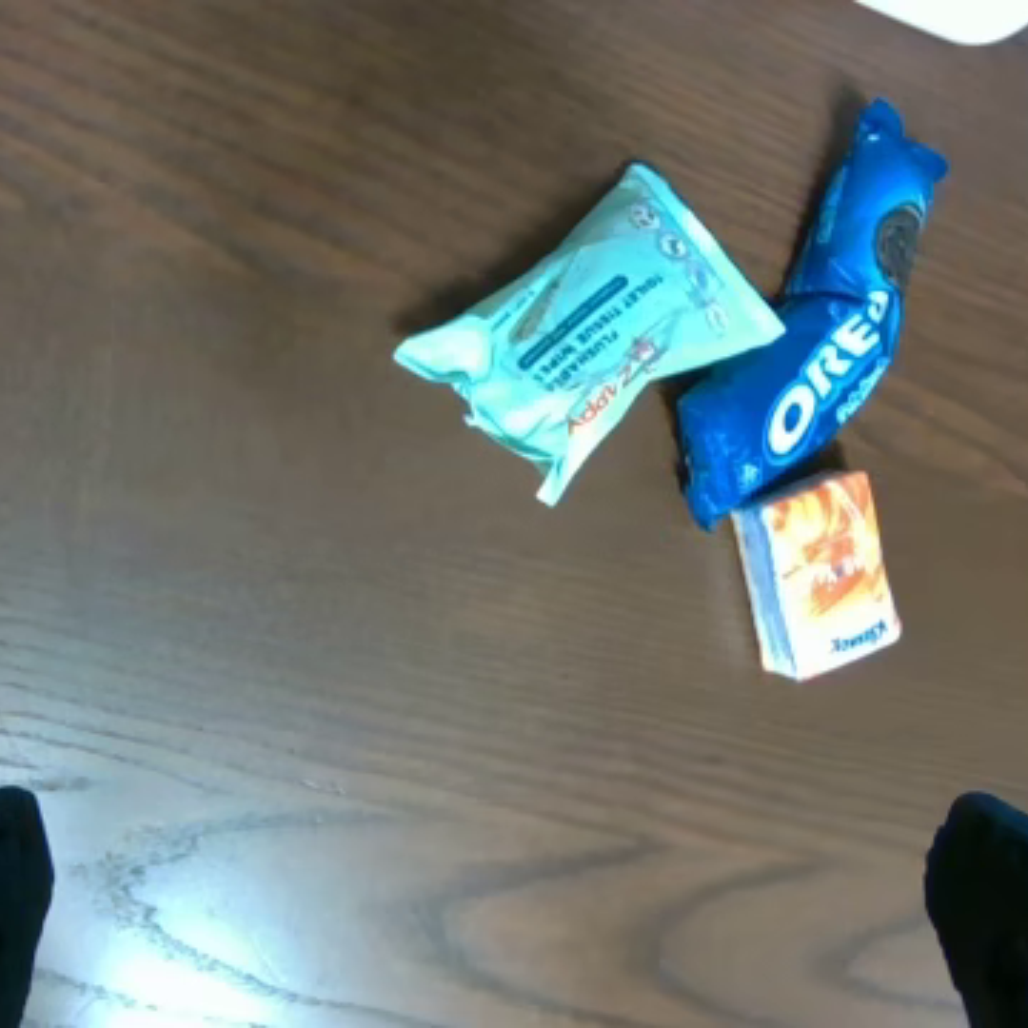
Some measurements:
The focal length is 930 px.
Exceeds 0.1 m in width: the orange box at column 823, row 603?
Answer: no
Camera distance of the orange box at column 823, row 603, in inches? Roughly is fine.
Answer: roughly 14 in
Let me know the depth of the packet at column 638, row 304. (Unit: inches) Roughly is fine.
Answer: roughly 13 in
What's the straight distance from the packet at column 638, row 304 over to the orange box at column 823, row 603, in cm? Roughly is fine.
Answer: roughly 14 cm
